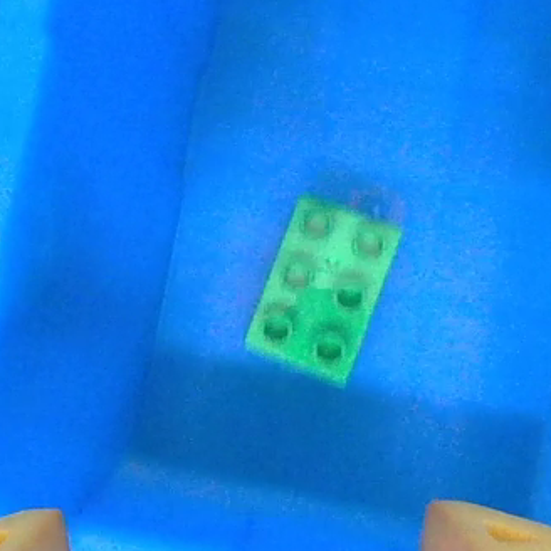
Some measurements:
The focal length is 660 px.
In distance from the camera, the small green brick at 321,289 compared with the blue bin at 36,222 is farther.
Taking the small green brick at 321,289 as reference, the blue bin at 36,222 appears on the left side in the photo.
